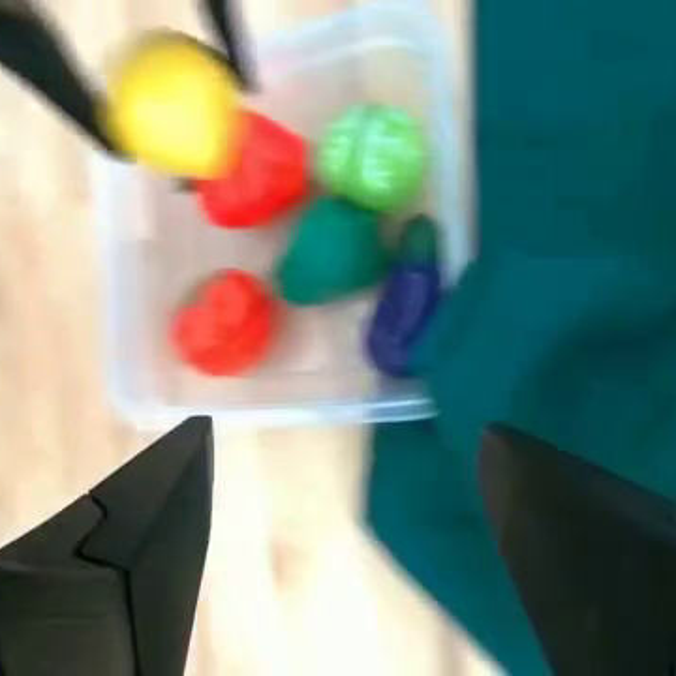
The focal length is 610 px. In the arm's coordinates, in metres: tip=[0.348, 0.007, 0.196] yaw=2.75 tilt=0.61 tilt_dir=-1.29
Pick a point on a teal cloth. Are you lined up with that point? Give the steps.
Teal cloth: at (614, 353)
Going straight down, the gripper lands at: (434, 431)
Error right in the image ≈ 0.062 m
Error up in the image ≈ 0.031 m
Image right, in the arm's axes = (cos(yaw), sin(yaw)) = (cos(2.75), sin(2.75)) = (-0.924, 0.382)
Image up, in the arm's axes = (-sin(yaw), cos(yaw)) = (-0.382, -0.924)
Move = error right × image right + error up × image up = 0.062 × (-0.924, 0.382) + 0.031 × (-0.382, -0.924) = (-0.069, -0.005) m
Target = tip + move = (0.348, 0.007) + (-0.069, -0.005) = (0.279, 0.002) m
Length of the move = √((-0.069)² + (-0.005)²) = 0.069 m
Lined up (within 0.02 m)? 0.069 ≥ 0.02, so no
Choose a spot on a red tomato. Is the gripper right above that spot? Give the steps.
Red tomato: at (260, 188)
Going straight down, the gripper lands at: (434, 431)
Error right in the image ≈ -0.087 m
Error up in the image ≈ 0.110 m
Image right, in the arm's axes = (cos(yaw), sin(yaw)) = (cos(2.75), sin(2.75)) = (-0.924, 0.382)
Image up, in the arm's axes = (-sin(yaw), cos(yaw)) = (-0.382, -0.924)
Move = error right × image right + error up × image up = -0.087 × (-0.924, 0.382) + 0.110 × (-0.382, -0.924) = (0.038, -0.135) m
Target = tip + move = (0.348, 0.007) + (0.038, -0.135) = (0.386, -0.128) m
Length of the move = √(0.038² + (-0.135)²) = 0.140 m
Lined up (within 0.02 m)? 0.140 ≥ 0.02, so no
